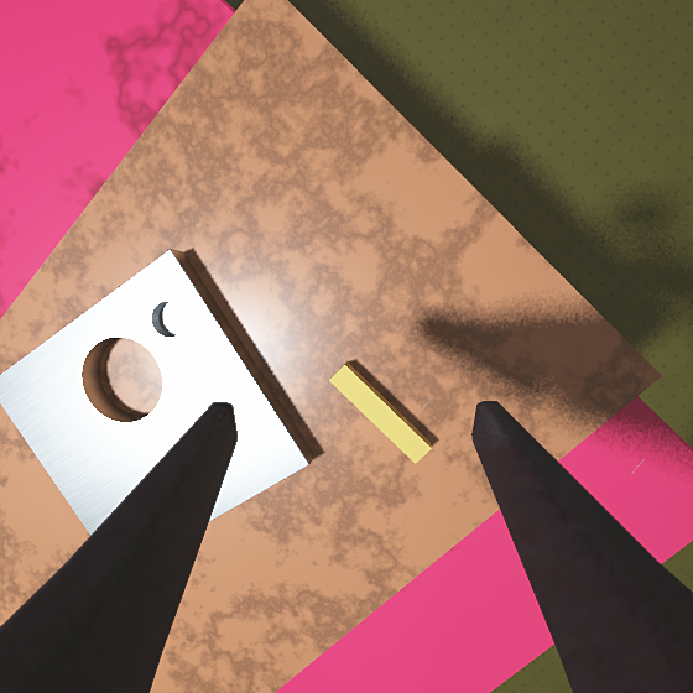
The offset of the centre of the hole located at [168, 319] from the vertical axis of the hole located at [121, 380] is 4.6 centimetres.
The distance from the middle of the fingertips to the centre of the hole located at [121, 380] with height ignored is 14.1 centimetres.
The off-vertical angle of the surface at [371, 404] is 89°.
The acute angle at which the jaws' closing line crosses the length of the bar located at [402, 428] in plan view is 44°.
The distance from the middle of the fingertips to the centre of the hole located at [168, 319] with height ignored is 11.2 centimetres.
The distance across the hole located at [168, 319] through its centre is 1.9 centimetres.
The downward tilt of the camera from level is 81°.
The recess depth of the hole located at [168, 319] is 0.7 centimetres.
